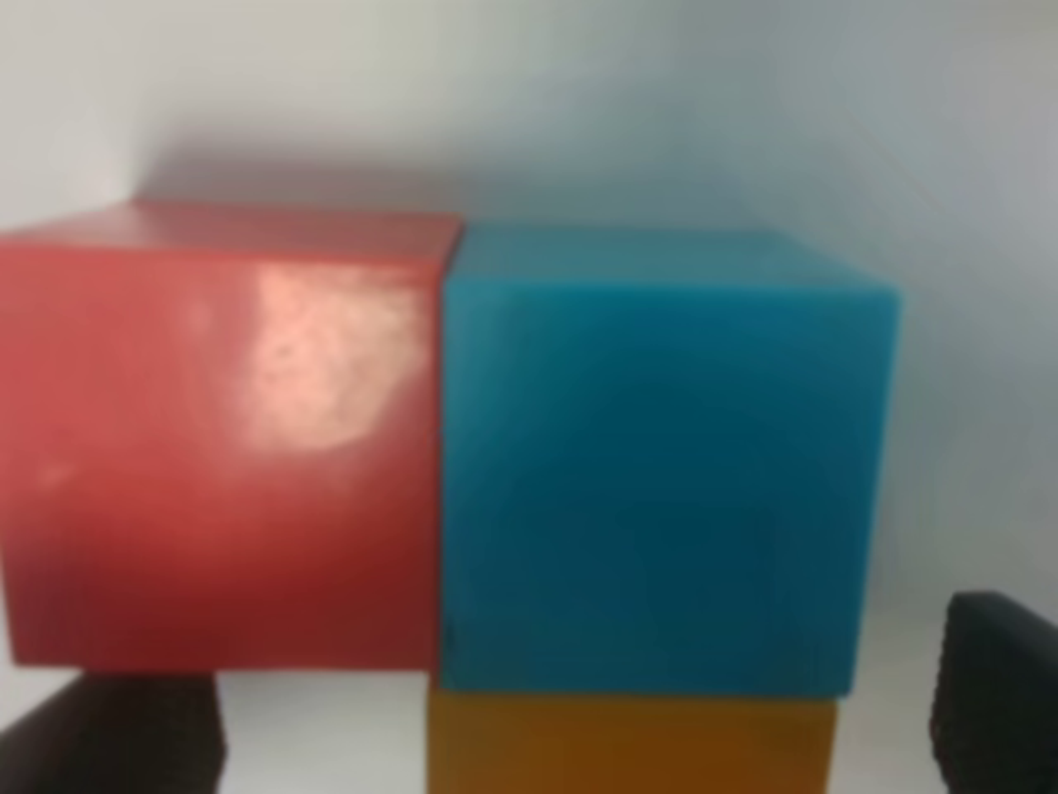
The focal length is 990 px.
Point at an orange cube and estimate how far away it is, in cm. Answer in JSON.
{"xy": [629, 746], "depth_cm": 10.5}
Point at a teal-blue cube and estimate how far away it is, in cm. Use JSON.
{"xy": [653, 465], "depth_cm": 9.4}
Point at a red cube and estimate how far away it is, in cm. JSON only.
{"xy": [223, 437], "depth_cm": 9.5}
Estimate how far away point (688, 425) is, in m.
0.093
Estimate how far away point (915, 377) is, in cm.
13.2
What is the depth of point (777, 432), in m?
0.094
